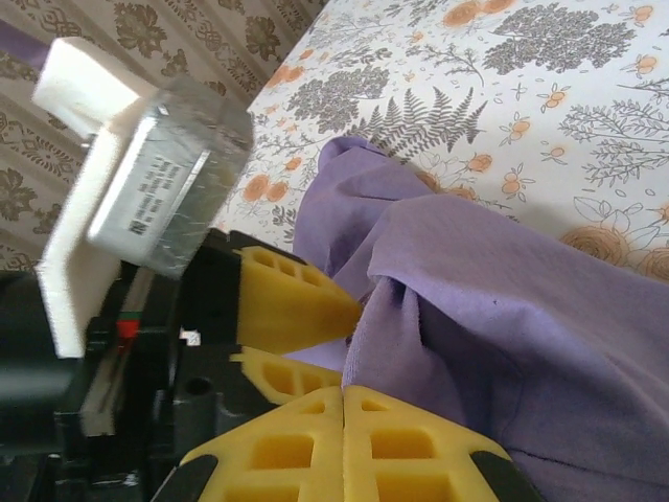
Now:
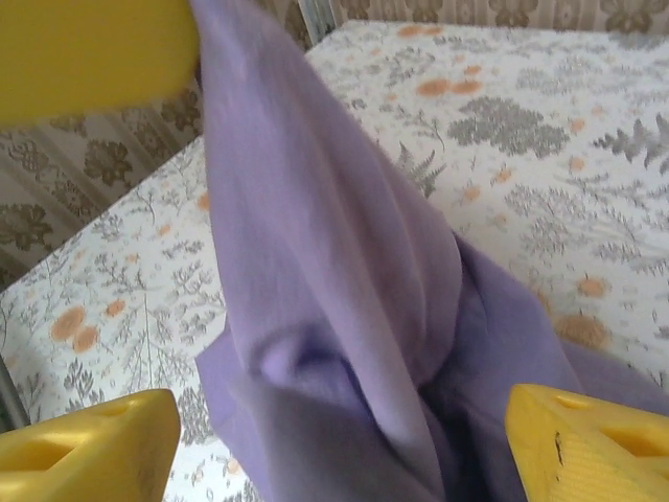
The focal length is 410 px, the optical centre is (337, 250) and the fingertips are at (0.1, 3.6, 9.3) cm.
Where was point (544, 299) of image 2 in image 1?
[620, 236]
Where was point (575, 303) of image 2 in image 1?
[658, 234]
